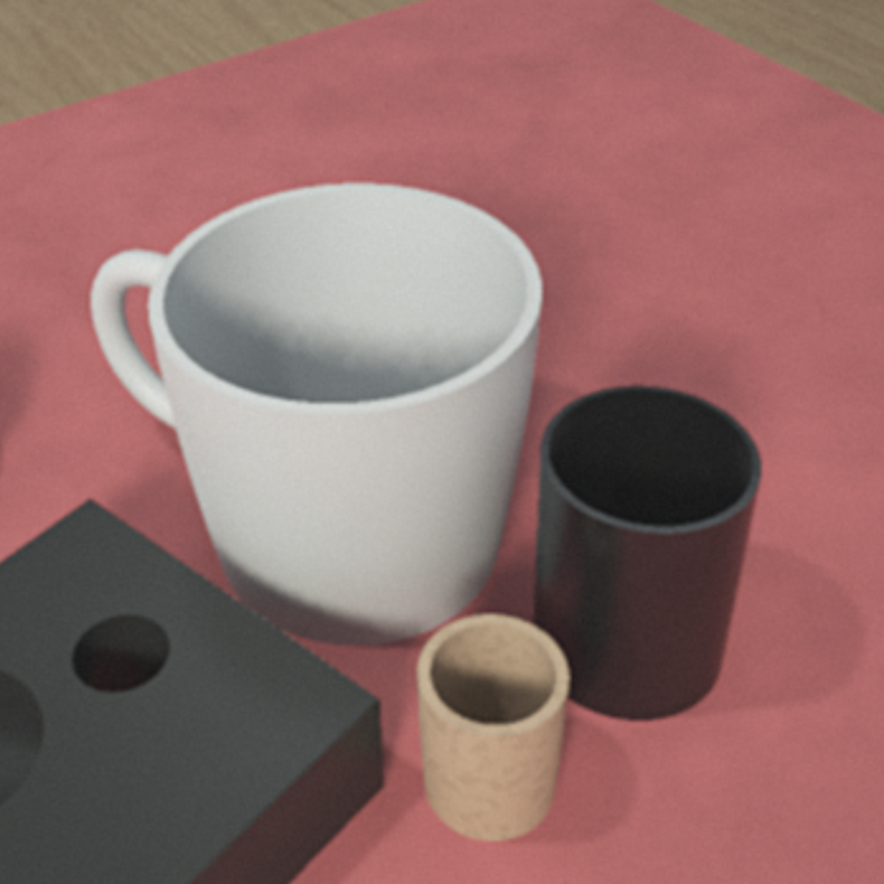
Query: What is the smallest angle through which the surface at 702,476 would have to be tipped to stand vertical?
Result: 0 deg
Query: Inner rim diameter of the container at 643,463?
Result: 0.048 m
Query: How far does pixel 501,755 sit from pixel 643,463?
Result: 0.094 m
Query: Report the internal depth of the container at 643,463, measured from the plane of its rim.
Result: 0.066 m
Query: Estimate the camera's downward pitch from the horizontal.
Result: 42 deg
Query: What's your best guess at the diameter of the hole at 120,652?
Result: 0.024 m
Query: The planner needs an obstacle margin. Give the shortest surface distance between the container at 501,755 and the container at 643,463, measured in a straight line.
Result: 0.016 m
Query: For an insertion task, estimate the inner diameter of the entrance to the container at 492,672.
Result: 0.029 m
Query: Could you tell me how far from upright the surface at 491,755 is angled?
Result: 1 deg
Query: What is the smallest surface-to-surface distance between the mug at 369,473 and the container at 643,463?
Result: 0.009 m
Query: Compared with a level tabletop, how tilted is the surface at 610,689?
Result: 89 deg
